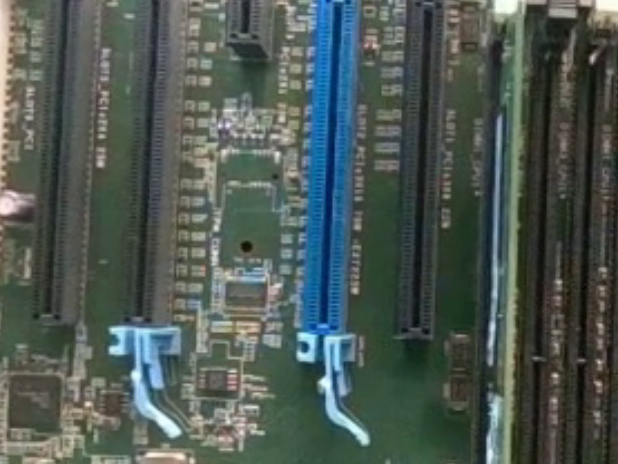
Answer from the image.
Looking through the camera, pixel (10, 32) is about 0.223 metres away.
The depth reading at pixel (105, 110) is 0.220 metres.
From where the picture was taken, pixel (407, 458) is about 0.202 metres away.
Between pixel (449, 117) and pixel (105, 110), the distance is 0.081 metres.
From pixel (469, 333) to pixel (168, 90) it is 0.090 metres.
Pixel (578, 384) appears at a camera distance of 0.196 metres.
